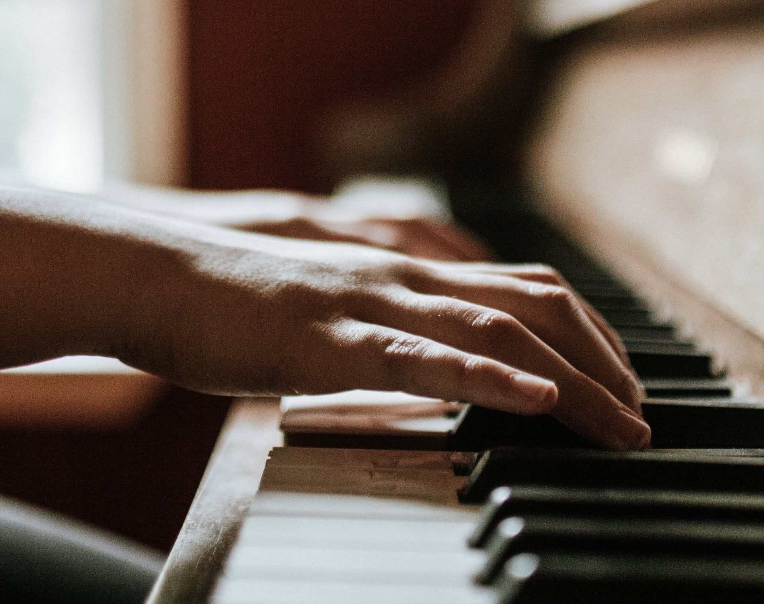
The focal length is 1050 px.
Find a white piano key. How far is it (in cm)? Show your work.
Location: (356, 565)
Edge pixels: (230, 563), (480, 565)
Size in pixels = √((480 - 230)² + (565 - 563)²) = 250 px
Real size ≈ 5.3 cm
Depth = focal length × real size / size in pixels = 1050 × 5.3 / 250 = 22.3 cm
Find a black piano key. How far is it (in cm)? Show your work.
Location: (687, 388)
Edge pixels: (642, 384), (733, 389)
Size in pixels = √((733 - 642)² + (389 - 384)²) = 91 px
Real size ≈ 2.7 cm
Depth = focal length × real size / size in pixels = 1050 × 2.7 / 91 = 31.2 cm
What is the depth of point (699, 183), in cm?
38.0
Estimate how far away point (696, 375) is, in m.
0.315
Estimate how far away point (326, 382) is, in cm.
26.4
